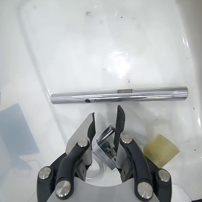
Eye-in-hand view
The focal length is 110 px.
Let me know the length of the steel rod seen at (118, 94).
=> 17.3 centimetres
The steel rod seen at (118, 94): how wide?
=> 1.4 centimetres
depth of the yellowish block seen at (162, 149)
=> 12.8 centimetres
